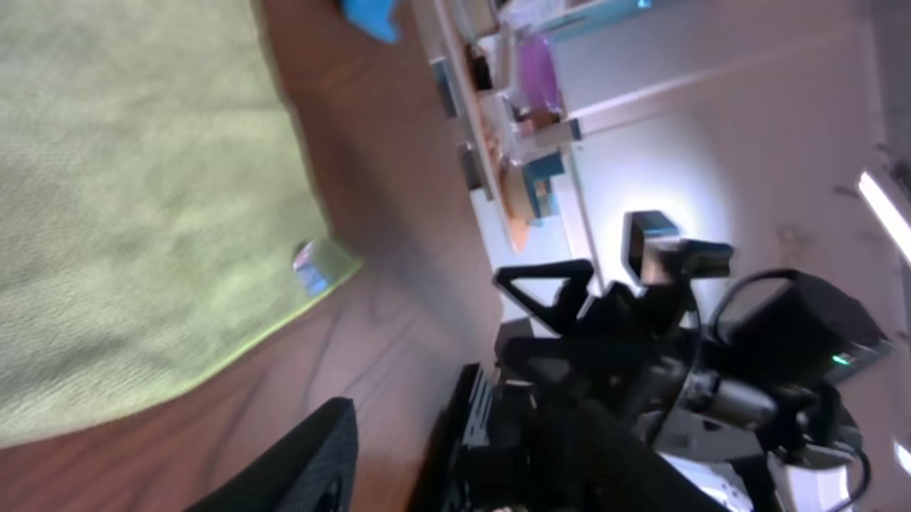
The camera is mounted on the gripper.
the lime-green cloth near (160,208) offset from gripper (L/R): Left: 152 mm
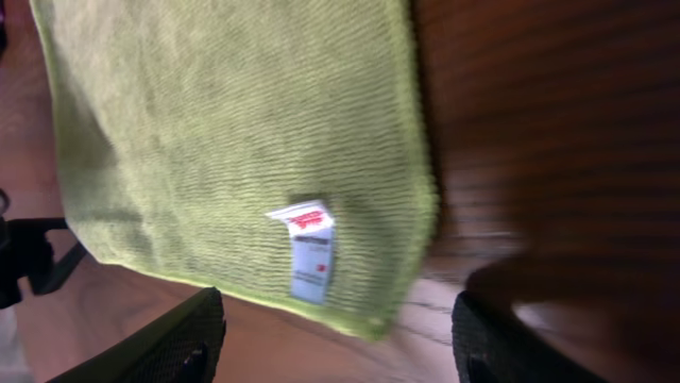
the tag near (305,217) offset from gripper (L/R): Left: 11 mm
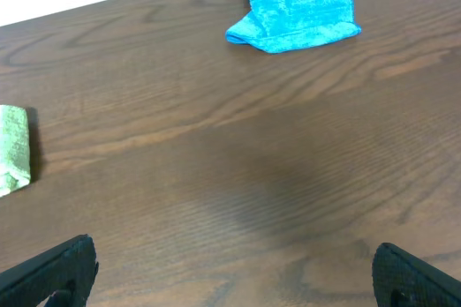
the cloth near (285,25) offset from gripper (L/R): Right: 74 mm
